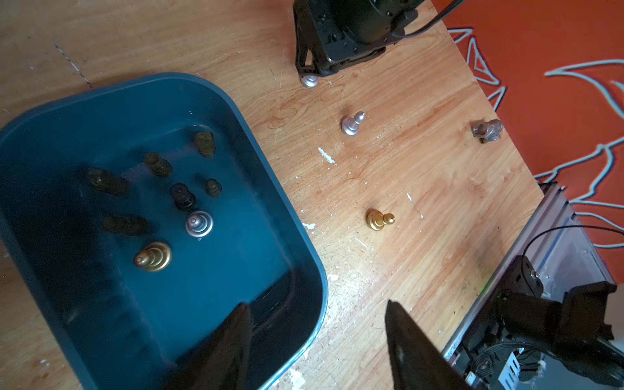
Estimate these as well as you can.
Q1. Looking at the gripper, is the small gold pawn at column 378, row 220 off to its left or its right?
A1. right

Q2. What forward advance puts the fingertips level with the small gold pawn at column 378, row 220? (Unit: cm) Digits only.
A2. 17.3

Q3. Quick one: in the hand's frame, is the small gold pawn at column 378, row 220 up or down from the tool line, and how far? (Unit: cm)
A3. 7.3 down

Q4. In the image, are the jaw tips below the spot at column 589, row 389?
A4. no

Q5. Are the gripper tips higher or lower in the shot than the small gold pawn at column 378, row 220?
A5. lower

